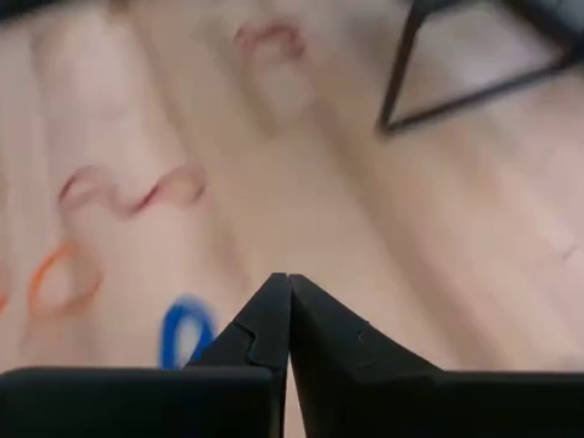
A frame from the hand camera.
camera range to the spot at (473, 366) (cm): 28.3
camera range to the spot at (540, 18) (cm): 43.7
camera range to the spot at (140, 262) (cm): 32.0
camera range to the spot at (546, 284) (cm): 31.1
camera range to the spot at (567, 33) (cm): 41.7
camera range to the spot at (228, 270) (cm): 31.7
